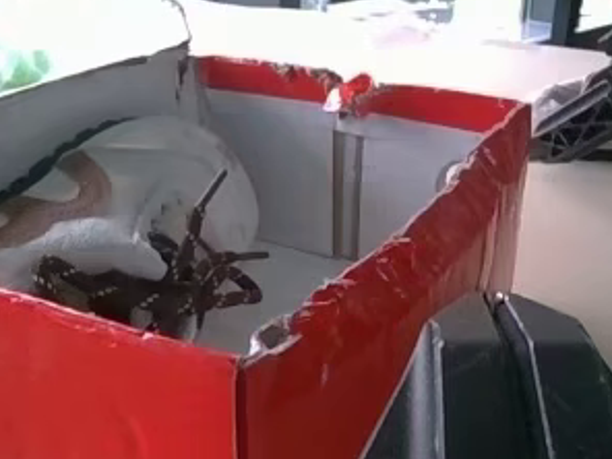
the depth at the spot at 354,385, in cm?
The depth is 17.7 centimeters.
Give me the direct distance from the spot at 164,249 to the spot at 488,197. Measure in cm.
About 9.9 centimeters, straight-line.
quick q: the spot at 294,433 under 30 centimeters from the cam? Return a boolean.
True
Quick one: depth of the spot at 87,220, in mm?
Somewhere near 245 millimeters.
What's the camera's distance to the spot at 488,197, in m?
Looks like 0.248 meters.
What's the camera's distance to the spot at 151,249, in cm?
I'd estimate 24.6 centimeters.
